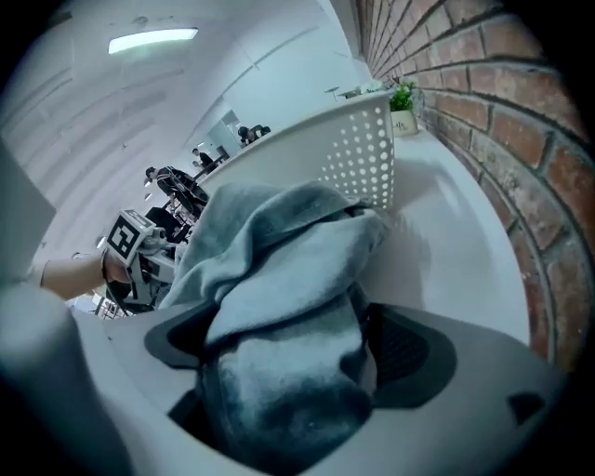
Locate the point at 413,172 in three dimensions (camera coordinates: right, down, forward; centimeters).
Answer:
(22.4, -11.7, 19.5)

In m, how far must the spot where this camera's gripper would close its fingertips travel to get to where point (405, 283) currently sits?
0.116

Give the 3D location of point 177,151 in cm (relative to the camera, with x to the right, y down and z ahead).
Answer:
(-362.7, -272.8, 333.1)

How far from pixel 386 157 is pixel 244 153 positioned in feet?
0.494

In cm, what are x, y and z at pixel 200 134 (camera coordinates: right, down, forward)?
(-246.7, -279.0, 293.3)

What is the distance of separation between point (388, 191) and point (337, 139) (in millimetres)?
86

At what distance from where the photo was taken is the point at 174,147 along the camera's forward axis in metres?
3.237

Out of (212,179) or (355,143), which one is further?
(212,179)

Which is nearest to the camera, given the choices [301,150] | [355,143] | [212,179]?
[355,143]

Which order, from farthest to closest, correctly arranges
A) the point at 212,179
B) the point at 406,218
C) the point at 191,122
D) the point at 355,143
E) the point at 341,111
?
the point at 191,122 → the point at 212,179 → the point at 406,218 → the point at 355,143 → the point at 341,111

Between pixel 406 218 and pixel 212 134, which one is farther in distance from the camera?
pixel 212 134

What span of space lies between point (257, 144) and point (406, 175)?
255 mm

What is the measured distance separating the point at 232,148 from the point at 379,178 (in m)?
4.054

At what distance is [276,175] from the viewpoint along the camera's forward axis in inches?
6.63

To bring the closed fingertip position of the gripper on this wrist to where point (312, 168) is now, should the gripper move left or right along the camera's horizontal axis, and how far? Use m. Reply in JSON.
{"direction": "right", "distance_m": 0.031}

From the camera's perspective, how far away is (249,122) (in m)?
2.423

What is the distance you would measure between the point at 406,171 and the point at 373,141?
0.187 meters

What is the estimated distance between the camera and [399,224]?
15.1 centimetres

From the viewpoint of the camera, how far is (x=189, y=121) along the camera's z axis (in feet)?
8.508

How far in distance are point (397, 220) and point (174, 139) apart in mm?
5600

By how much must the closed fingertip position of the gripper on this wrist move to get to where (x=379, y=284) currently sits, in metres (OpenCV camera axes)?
(0.095, -0.006, 0.015)

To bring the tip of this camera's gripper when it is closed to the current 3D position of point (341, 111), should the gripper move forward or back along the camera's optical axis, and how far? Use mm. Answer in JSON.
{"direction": "back", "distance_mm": 23}

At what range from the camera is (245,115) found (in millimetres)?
2311

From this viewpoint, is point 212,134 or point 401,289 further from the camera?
point 212,134

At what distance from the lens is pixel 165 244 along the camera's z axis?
224 millimetres

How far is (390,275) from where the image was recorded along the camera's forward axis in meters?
0.120

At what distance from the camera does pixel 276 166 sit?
0.510 ft
